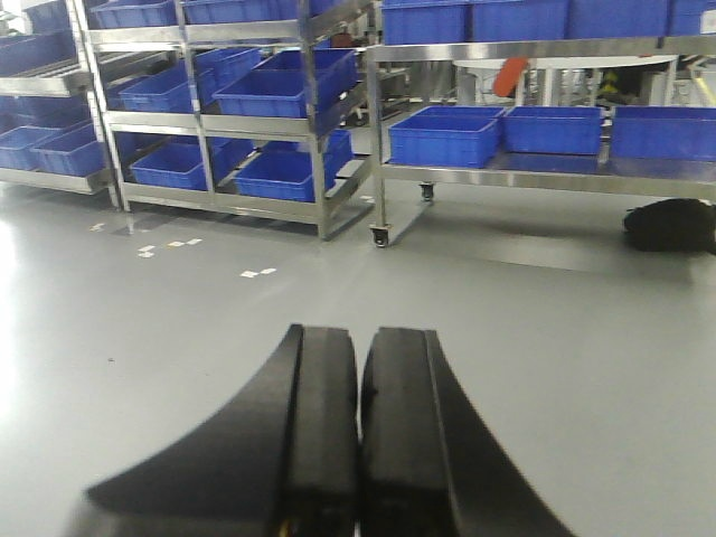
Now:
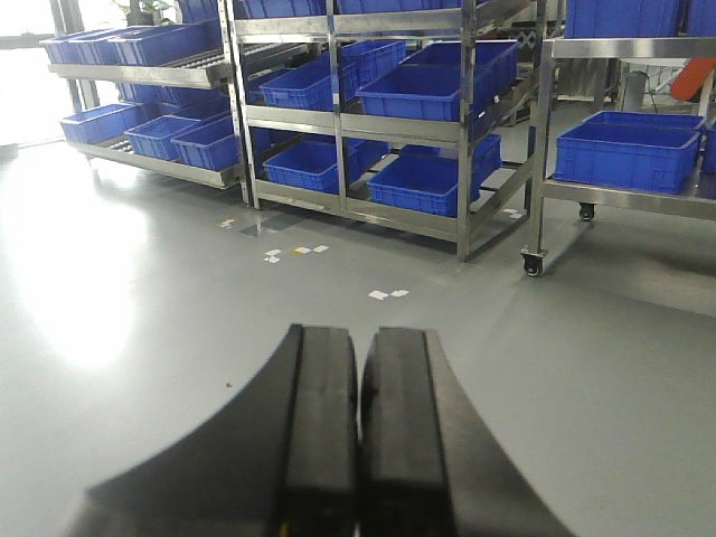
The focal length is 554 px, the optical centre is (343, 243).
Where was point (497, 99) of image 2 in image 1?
[341, 98]
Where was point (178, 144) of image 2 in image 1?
[39, 153]
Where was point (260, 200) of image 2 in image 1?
[130, 203]
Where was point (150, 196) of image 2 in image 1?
[13, 208]
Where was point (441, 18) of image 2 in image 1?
[280, 28]
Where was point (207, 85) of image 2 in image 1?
[65, 93]
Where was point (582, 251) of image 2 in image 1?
[424, 224]
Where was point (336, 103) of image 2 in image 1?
[195, 105]
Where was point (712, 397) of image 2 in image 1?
[510, 319]
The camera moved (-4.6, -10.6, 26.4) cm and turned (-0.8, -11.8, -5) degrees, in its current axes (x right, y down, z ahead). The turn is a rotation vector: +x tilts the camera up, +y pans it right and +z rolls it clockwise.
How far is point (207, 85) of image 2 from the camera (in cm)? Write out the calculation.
In image 1: (65, 93)
Lens distortion: small
Without the rotation = (65, 93) rotated by (0.8, 11.8, 5) degrees = (208, 79)
Disparity in y = 79 - 85 = -6 px, too small to triangulate
Estimated depth ≈ 270.8 cm
